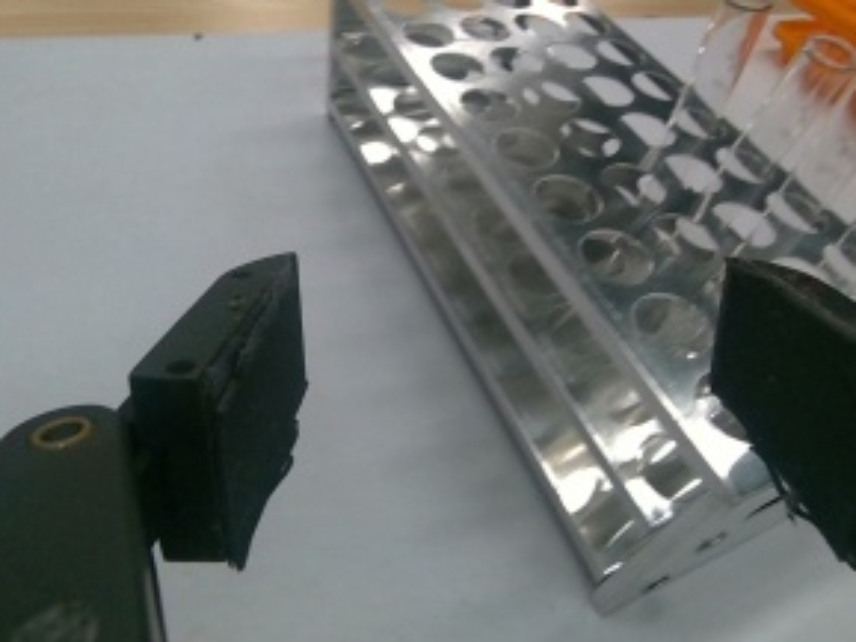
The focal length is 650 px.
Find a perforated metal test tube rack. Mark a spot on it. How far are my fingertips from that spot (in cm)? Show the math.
Where the fingertips would meet: at (501, 301), depth ~ 11.2 cm
Perforated metal test tube rack: at (499, 96), depth ~ 20.9 cm
Forward = object depth - fingertip depth = 20.9 - 11.2 = 9.7 cm
Right of the fingertips ~ 0.8 cm
Down from the fingertips ~ -6.5 cm
Distance = sqrt(forward**2 + right**2 + down**2) = sqrt(9.7**2 + 0.8**2 + (-6.5)**2) = 11.7 cm
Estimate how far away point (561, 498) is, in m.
0.186
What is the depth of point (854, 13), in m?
0.405
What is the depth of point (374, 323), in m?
0.232
